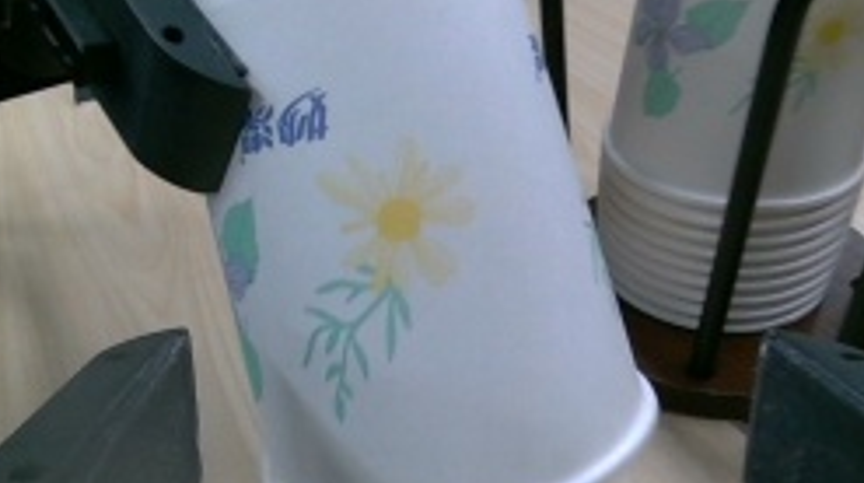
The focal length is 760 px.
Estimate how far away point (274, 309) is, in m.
0.107
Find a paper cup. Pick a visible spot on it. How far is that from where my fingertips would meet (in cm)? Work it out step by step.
Where the fingertips would meet: at (464, 369), depth ≈ 11.2 cm
Paper cup: at (452, 397), depth ≈ 10.3 cm
Ahead = object depth - fingertip depth = 10.3 - 11.2 = -0.9 cm
Right of the fingertips ≈ -0.2 cm
Down from the fingertips ≈ 0.3 cm
Straight-line distance = √(ahead² + right² + down²) = √((-0.9)² + (-0.2)² + 0.3²) = 1.0 cm
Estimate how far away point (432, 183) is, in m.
0.099
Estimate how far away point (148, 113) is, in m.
0.100
